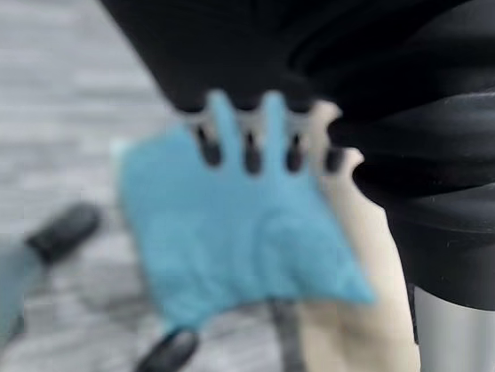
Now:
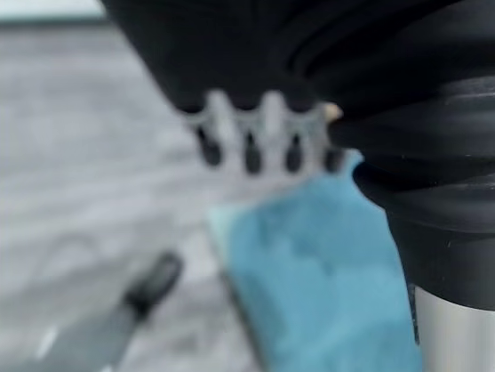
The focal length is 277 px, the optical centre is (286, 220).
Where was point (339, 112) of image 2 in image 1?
on the gripper
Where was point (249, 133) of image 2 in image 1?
on the gripper
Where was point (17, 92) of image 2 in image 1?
out of view
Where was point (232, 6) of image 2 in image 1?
on the gripper
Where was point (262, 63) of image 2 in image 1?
on the gripper
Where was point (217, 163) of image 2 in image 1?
on the gripper
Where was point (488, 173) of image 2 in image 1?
on the gripper
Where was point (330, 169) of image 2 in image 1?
on the gripper
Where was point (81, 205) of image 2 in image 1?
out of view
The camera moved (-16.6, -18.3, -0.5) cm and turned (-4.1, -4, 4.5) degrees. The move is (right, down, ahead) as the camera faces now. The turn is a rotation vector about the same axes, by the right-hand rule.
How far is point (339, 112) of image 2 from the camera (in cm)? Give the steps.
Match in image 1: it moves with the camera, so can't triangulate
Estimated depth: about 7.9 cm
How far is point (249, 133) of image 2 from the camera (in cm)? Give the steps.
Match in image 1: it moves with the camera, so can't triangulate
Estimated depth: about 14.2 cm
